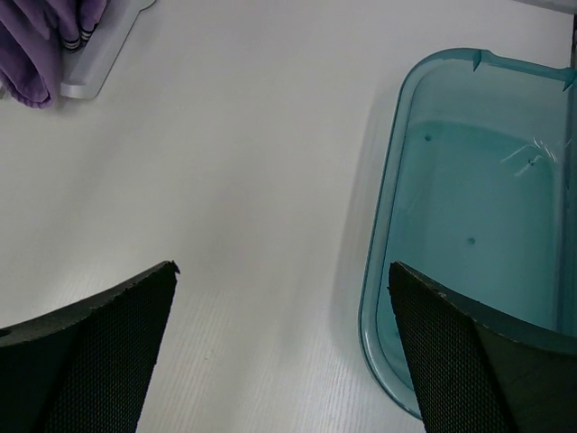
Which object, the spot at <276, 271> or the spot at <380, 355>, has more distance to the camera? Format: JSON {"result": "spot at <276, 271>"}
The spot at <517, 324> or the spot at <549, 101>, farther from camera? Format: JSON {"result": "spot at <549, 101>"}
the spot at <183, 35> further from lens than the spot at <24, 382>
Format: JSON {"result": true}
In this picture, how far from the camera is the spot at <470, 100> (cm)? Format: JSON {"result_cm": 41}
